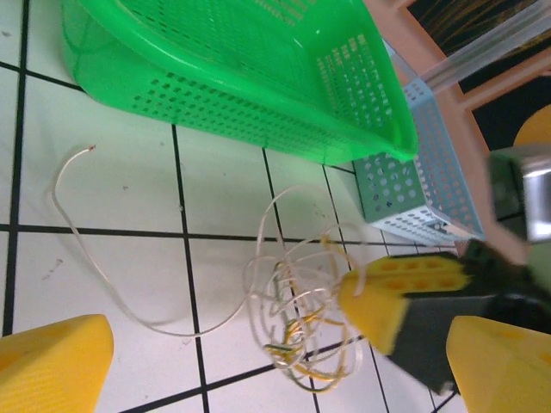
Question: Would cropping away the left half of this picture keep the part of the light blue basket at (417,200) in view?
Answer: yes

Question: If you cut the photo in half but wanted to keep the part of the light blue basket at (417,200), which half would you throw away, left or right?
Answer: left

